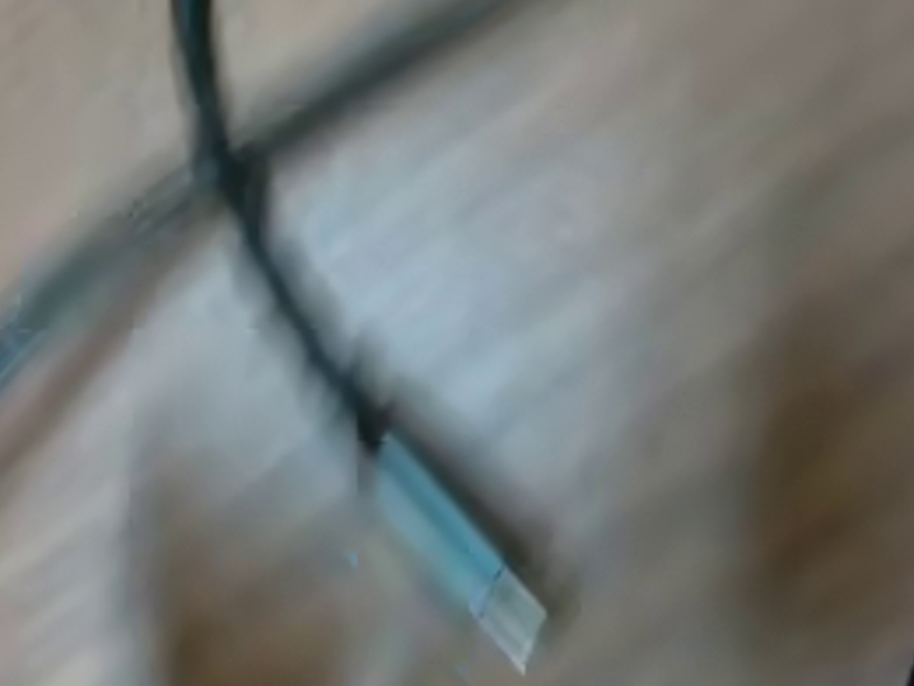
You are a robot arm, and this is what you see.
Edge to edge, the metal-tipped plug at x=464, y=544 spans 1 centimeter.
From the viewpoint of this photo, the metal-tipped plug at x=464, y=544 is 14 centimeters away.
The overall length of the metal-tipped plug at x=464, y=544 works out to 3 centimeters.
